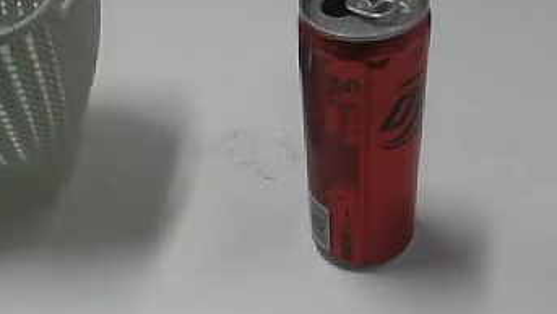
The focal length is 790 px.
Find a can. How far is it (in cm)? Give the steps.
Position in the image: (364, 17)
Edge pixels: (304, 117), (421, 117)
Size in the image = 421 - 304 = 117 px
Actual size ≈ 4.9 cm
Depth = focal length * actual size / size in the image = 790 * 4.9 / 117 = 33.1 cm
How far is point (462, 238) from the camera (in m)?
0.411
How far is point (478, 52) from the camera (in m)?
0.514
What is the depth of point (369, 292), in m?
0.394
